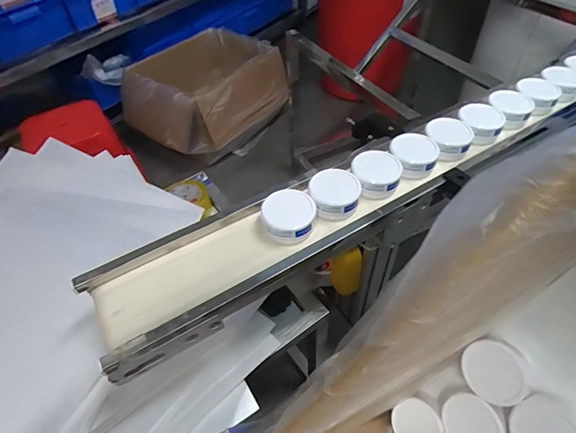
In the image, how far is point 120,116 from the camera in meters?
1.565

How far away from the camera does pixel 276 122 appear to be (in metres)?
1.622

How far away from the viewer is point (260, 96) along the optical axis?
152.2 centimetres

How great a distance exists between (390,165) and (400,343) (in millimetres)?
311

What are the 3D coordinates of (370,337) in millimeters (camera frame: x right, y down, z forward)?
(73, 107, 317)

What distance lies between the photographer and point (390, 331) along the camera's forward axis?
30.1 centimetres

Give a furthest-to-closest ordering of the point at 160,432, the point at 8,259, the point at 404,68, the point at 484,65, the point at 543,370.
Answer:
the point at 404,68 > the point at 484,65 > the point at 8,259 > the point at 160,432 > the point at 543,370

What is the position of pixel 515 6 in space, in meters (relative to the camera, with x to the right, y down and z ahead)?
(0.687, -0.633, 1.079)

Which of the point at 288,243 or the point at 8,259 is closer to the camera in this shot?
the point at 288,243

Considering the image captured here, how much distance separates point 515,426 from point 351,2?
5.200 feet

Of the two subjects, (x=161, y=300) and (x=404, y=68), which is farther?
(x=404, y=68)

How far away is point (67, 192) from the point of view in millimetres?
772

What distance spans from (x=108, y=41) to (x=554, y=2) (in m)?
1.567

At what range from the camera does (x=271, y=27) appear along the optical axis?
82.14 inches

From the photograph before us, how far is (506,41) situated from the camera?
44.92 inches

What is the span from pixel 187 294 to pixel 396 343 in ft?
0.888

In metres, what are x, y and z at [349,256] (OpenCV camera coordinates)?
(0.115, 0.075, 0.668)

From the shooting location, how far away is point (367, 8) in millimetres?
1539

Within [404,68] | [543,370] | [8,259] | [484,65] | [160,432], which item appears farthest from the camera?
[404,68]

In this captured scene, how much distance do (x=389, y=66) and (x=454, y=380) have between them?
1.396 meters

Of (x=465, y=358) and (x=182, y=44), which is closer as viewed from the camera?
(x=465, y=358)

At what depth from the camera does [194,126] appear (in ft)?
4.443

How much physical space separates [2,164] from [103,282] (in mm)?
559
